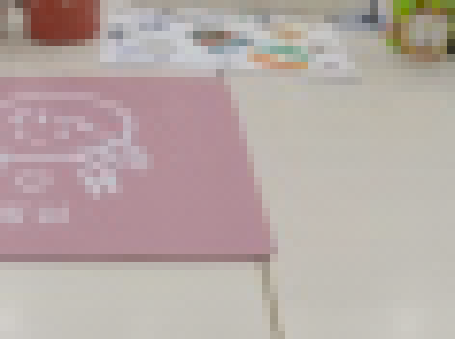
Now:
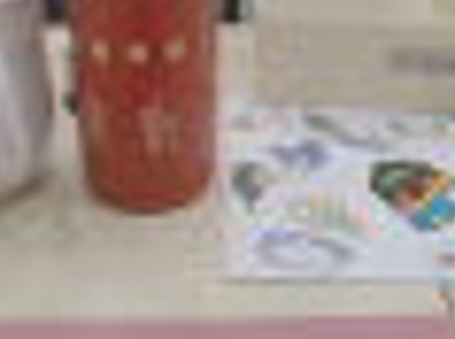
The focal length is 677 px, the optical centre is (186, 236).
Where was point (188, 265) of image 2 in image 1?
[80, 60]
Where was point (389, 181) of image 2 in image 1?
[201, 35]
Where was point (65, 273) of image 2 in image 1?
[14, 64]
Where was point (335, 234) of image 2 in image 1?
[162, 51]
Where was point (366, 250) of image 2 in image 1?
[178, 57]
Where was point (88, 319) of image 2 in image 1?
[25, 76]
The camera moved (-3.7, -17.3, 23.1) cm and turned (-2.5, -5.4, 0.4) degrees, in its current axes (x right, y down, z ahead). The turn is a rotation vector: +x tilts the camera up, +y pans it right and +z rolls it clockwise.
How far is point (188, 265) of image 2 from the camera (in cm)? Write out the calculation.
In image 1: (80, 60)
Lens distortion: too large to triangulate
Depth ~ 28.5 cm
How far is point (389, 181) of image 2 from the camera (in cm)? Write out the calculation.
In image 1: (201, 35)
Lens distortion: too large to triangulate
Depth ~ 33.2 cm
